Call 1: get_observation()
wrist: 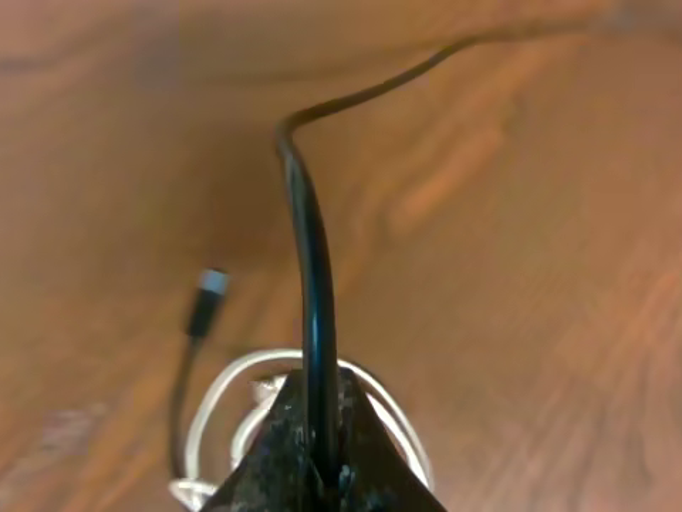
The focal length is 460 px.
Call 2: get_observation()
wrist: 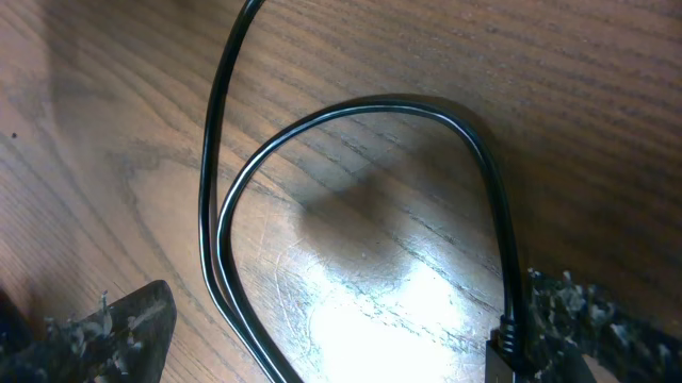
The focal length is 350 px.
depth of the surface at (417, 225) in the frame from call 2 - 109 mm
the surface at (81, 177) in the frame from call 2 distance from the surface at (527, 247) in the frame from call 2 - 221 mm
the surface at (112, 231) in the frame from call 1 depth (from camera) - 271 mm
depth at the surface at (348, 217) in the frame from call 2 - 120 mm
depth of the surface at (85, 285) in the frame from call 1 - 262 mm
